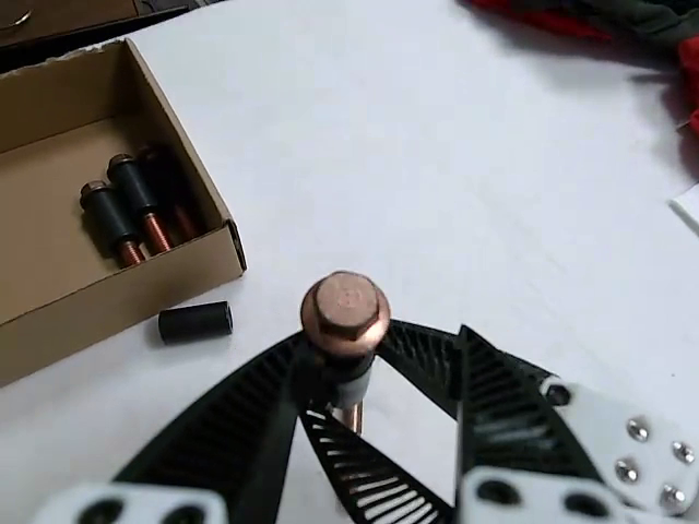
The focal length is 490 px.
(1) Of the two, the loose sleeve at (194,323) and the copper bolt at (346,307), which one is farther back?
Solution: the loose sleeve
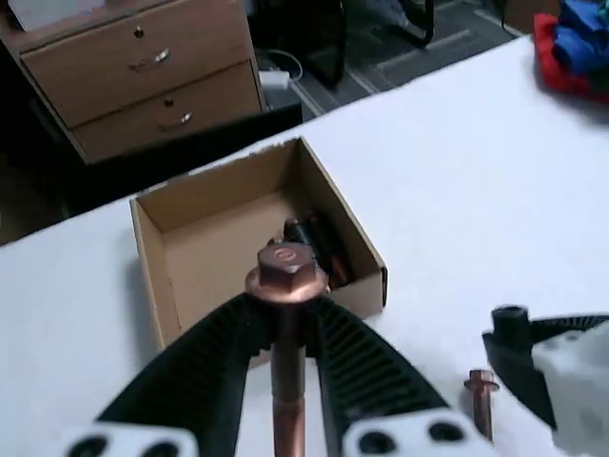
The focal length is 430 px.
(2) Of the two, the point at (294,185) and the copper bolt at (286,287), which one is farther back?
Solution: the point at (294,185)
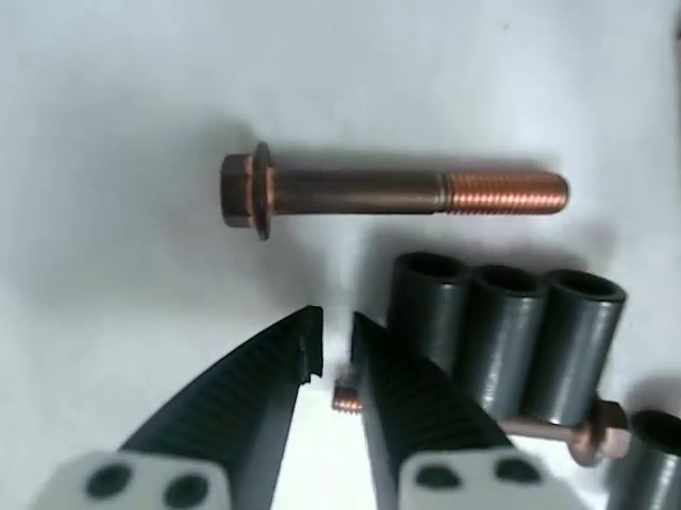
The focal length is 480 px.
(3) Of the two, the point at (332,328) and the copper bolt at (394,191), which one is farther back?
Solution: the point at (332,328)
